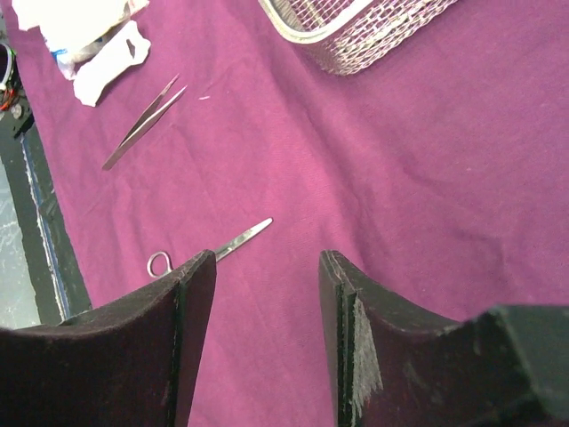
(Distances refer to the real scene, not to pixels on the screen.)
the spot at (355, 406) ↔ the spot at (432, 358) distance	1.7 in.
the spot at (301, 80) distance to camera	10.2 in.
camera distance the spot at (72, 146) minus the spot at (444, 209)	7.6 in.
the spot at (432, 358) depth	1.9 in.
